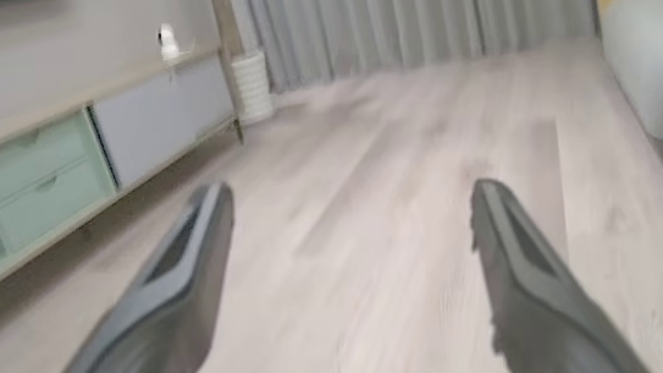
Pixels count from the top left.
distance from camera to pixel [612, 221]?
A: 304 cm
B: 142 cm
B: 142 cm
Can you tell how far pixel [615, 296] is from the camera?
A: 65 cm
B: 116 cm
B: 116 cm
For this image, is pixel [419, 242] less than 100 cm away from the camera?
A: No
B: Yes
A: No
